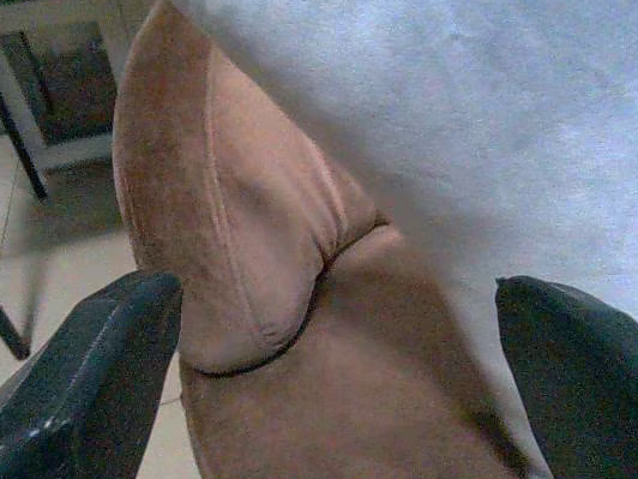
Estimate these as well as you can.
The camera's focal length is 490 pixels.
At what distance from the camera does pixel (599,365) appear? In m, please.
0.072 meters
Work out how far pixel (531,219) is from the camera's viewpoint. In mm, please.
184 millimeters
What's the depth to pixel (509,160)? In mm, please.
173 millimeters
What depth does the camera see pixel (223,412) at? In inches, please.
18.0 inches
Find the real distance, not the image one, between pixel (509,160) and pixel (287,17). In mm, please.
90 millimeters
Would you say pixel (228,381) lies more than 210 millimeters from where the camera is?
yes
